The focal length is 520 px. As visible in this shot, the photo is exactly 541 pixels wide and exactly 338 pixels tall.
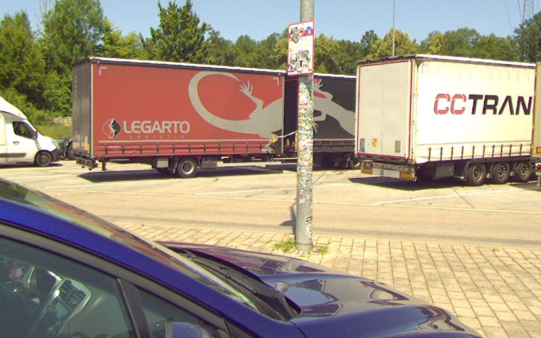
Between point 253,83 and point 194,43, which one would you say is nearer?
point 253,83

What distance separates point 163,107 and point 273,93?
15.4 ft

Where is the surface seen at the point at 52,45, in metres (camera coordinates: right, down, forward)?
(-17.43, -9.52, 40.52)

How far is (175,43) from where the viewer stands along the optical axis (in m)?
42.8

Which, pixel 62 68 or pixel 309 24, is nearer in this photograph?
pixel 309 24

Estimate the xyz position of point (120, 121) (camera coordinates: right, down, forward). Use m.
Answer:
(-5.12, -1.56, 17.48)

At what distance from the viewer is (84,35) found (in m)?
40.3

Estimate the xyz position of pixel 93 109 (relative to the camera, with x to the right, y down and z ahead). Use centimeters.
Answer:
(-588, -189, 1693)

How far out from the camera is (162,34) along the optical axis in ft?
139

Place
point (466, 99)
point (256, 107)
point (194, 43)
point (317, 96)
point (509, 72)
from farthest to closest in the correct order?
point (194, 43), point (317, 96), point (256, 107), point (509, 72), point (466, 99)

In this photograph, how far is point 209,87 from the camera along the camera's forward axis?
63.2 feet

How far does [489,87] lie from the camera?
1803 centimetres

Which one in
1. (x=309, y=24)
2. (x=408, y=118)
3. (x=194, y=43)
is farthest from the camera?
(x=194, y=43)

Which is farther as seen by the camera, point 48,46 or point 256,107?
point 48,46

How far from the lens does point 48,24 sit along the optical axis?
3945 centimetres

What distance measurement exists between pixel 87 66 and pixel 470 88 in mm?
12552

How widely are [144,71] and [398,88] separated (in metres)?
8.48

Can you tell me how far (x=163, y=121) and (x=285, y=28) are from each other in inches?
489

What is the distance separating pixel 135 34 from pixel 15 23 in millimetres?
9781

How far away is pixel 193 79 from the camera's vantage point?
18851 mm

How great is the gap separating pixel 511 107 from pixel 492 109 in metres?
1.09

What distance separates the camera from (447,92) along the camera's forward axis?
55.5 ft

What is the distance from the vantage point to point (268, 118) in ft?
68.5
